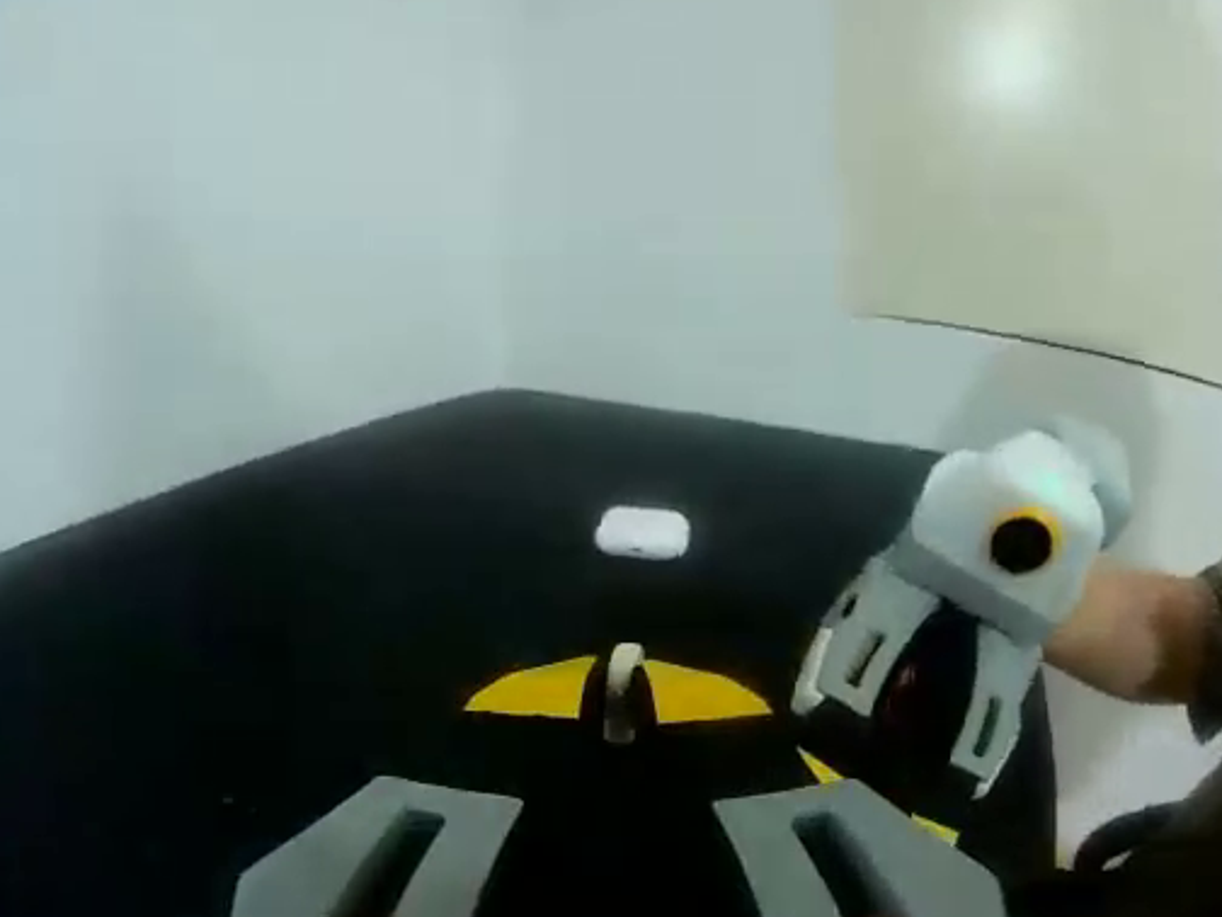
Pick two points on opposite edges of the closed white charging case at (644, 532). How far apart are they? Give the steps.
True size ≈ 6.2 cm
Endpoints: (595, 529), (689, 536)
Size in the image = √((689 − 595)² + (536 − 529)²) = 94 px
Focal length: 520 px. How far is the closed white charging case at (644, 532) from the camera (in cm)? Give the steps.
Distance from the camera = focal length × true size / size in the image = 520 × 6.2 / 94 = 34.3 cm
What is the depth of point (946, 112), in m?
0.42
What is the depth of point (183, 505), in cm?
34.5
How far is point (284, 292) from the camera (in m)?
0.48
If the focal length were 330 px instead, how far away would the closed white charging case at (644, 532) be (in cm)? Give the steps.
Distance from the camera = focal length × true size / size in the image = 330 × 6.2 / 94 = 21.8 cm
